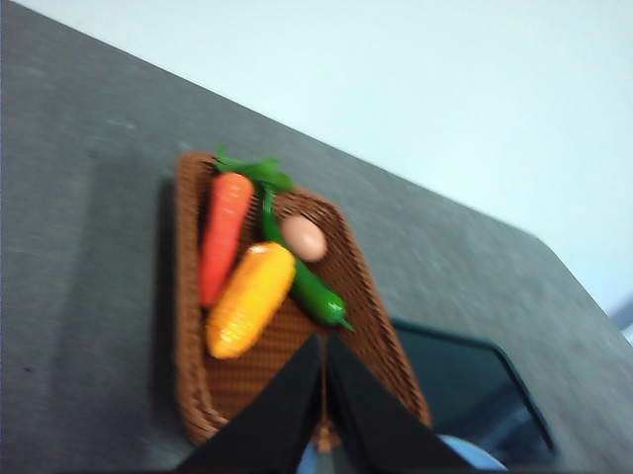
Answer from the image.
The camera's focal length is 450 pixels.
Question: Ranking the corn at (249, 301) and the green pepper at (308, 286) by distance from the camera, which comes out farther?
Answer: the green pepper

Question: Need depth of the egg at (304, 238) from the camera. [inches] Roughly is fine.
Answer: about 19 in

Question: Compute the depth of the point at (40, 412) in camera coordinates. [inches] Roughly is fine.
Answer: about 10 in

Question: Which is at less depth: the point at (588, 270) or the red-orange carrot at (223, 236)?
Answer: the red-orange carrot at (223, 236)

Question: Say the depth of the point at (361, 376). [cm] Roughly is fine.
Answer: about 9 cm

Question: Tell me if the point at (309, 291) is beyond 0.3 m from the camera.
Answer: yep

